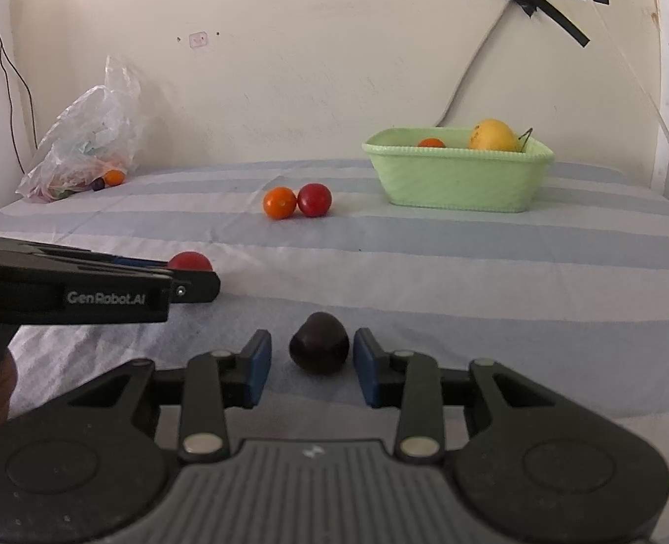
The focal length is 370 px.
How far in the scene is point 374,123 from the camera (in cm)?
50.1

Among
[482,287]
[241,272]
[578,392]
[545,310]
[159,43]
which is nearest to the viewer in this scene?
[578,392]

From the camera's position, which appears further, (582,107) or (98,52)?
(98,52)

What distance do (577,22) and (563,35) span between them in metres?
0.04

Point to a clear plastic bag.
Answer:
(83, 132)

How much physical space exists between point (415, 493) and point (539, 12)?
563mm

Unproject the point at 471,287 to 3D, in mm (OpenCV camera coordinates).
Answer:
(79, 9, 202)

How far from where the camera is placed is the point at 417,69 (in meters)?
0.44

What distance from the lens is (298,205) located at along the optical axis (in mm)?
309

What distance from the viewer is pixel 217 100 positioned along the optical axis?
525 mm

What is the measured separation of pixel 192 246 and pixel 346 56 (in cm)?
36.0

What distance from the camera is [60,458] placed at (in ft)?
0.14

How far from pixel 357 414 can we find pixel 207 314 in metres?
0.11

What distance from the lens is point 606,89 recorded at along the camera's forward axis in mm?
378

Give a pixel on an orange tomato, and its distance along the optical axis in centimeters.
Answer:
(279,203), 29.7 centimeters

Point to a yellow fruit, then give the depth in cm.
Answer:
[492, 135], 33.7 cm

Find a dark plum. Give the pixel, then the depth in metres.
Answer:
[320,342], 0.143 metres

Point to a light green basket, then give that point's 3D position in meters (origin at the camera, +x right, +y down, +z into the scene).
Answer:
(460, 176), at (0.103, -0.076, 0.278)

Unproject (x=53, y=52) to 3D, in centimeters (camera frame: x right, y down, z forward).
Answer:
(-60.0, -46.8, 50.8)

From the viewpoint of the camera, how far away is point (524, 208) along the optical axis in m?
0.29

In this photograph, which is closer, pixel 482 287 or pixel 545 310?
pixel 545 310

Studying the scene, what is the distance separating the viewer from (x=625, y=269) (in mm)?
194

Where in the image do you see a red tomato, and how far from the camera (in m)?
(315, 199), 0.298 m
